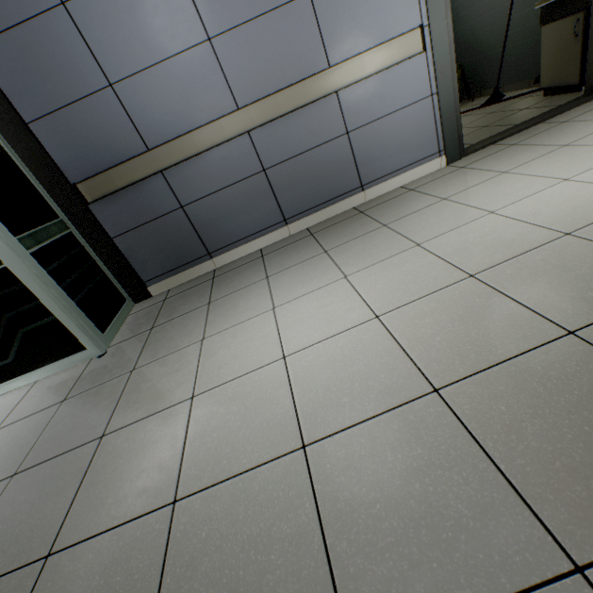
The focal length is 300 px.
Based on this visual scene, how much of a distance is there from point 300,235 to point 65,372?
2235mm

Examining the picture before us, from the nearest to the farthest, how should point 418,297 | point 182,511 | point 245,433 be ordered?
1. point 182,511
2. point 245,433
3. point 418,297

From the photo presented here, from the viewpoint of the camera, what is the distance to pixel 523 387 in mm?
943

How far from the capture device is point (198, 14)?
217 centimetres

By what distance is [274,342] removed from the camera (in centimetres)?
163

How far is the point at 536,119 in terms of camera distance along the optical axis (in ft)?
9.87

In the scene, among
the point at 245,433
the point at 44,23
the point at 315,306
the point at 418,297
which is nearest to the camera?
the point at 245,433

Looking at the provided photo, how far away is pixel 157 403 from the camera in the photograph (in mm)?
1572

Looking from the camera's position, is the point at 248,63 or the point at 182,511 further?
the point at 248,63

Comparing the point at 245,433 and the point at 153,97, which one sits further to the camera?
the point at 153,97

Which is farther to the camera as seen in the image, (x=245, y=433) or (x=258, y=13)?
(x=258, y=13)

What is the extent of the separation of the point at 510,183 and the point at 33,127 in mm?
3556

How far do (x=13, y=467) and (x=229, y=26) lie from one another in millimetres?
3127

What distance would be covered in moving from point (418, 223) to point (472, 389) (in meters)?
1.45

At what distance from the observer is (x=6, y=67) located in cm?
212

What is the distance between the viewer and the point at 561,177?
6.33 ft

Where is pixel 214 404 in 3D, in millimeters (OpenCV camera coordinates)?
(-382, 505, 1405)

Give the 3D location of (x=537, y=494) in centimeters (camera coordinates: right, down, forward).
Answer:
(58, 48, 73)

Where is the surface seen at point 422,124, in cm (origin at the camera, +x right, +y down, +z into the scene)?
(116, -158, 278)

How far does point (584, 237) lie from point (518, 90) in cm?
471

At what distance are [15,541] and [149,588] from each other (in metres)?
0.76

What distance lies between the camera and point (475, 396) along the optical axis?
98 cm

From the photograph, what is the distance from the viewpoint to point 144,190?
2623mm
